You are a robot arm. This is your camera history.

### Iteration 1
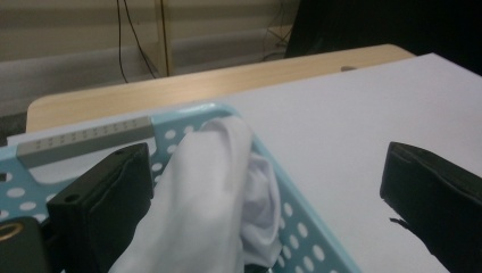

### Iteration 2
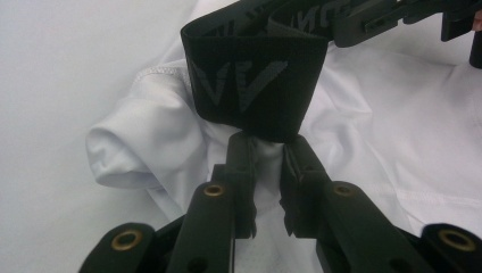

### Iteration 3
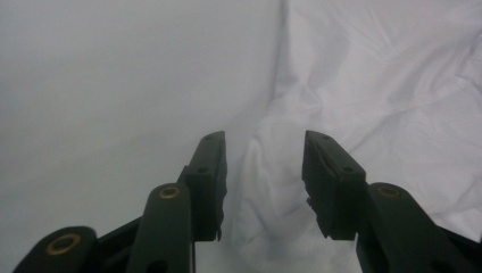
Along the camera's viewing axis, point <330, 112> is 16.7cm out.
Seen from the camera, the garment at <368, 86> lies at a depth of 18.1cm.
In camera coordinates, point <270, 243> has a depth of 13.3cm.
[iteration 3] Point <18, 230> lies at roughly 11.5cm from the camera.
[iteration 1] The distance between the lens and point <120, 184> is 7.2cm.
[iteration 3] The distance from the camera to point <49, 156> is 12.7cm.
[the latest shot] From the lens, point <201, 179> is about 7.6cm away.
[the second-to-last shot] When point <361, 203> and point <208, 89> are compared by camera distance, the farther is point <208, 89>.
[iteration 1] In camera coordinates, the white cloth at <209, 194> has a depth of 12.1cm.
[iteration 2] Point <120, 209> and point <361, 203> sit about 11.0cm from each other.
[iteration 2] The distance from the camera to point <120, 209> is 12.2cm.
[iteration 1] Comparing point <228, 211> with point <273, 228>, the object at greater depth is point <273, 228>.
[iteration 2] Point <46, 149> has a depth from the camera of 12.9cm.
